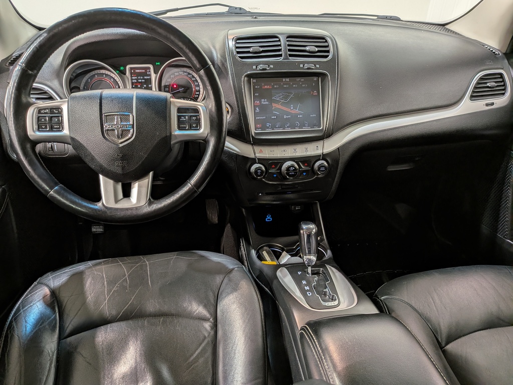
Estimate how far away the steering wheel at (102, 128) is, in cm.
66.4
